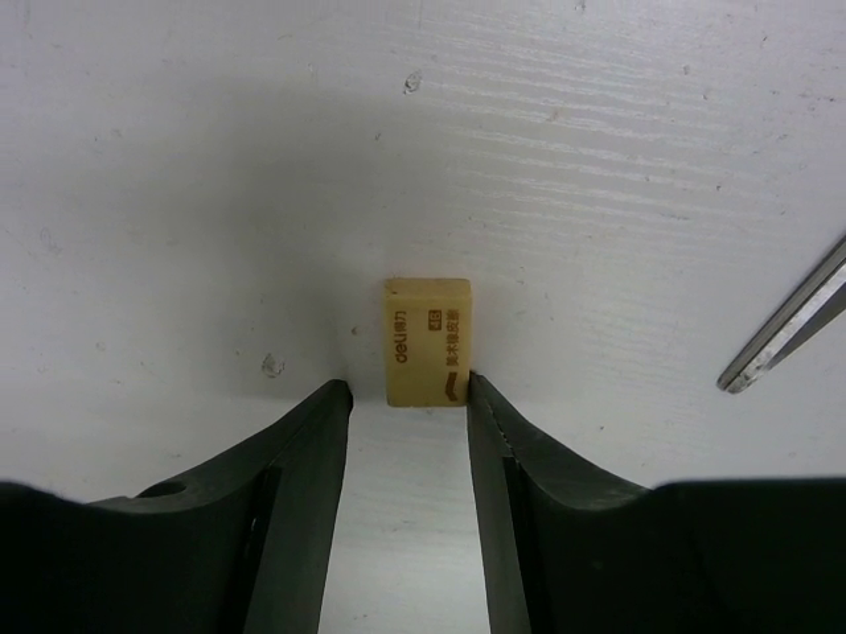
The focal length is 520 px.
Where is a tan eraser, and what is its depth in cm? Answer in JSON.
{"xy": [427, 311], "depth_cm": 13.3}
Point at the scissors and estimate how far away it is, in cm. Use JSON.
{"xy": [817, 300], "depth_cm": 13.7}
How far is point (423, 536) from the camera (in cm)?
18.3
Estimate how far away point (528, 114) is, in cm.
11.9
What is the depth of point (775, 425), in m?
0.158
